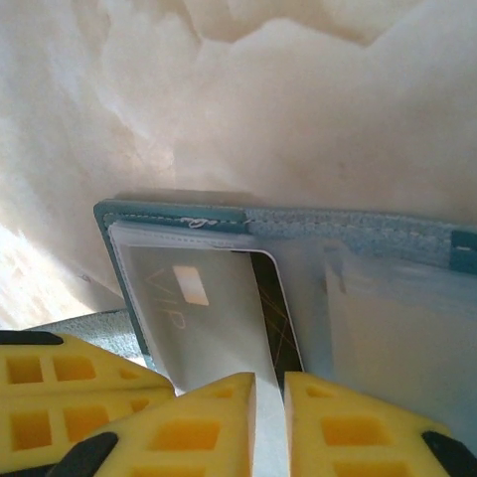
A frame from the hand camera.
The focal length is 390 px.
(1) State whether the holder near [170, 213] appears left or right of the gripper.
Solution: Left.
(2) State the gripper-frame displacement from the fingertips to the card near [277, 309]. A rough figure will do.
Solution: 2 mm to the right, 19 mm up and 6 mm forward.
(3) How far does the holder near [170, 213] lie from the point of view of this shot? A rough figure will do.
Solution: 100 mm.
